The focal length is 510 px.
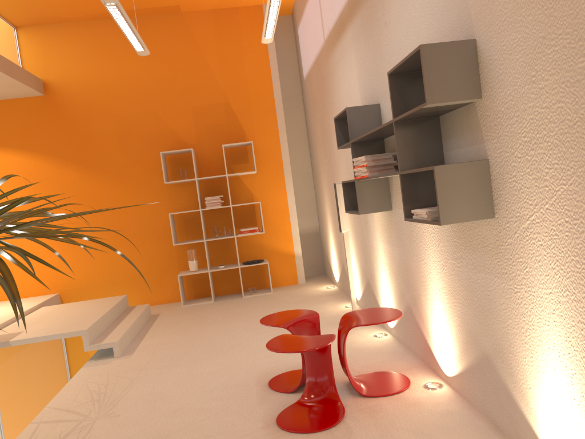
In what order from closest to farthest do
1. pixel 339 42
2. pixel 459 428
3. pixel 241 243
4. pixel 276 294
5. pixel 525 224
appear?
pixel 525 224, pixel 459 428, pixel 339 42, pixel 276 294, pixel 241 243

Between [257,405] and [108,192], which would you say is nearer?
[257,405]

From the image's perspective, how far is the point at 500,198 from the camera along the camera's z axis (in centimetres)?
218

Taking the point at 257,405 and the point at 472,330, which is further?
the point at 257,405

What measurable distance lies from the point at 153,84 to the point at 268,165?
6.12ft

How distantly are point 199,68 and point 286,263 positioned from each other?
114 inches

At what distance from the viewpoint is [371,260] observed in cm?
461

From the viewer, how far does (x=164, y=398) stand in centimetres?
347

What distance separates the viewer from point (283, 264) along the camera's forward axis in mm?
7037

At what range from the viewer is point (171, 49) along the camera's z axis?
6.76 meters

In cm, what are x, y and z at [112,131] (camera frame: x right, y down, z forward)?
(-238, -117, 672)

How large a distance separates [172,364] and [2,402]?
212 centimetres

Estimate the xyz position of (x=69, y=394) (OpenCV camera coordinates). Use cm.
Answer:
(-167, 131, 380)

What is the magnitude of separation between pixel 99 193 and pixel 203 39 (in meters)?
2.48

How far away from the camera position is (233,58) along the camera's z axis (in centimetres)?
685

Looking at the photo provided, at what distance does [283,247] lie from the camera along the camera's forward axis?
7031 millimetres

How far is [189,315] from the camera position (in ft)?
19.5

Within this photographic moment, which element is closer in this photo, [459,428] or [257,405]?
[459,428]

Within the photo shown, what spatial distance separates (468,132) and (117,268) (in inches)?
218

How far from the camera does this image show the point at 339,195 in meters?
4.51

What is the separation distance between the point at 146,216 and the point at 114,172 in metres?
0.72

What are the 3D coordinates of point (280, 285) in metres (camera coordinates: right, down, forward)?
(-0.17, 0.92, 7.05)

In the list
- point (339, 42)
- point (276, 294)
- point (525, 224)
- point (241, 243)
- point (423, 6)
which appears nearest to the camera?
point (525, 224)
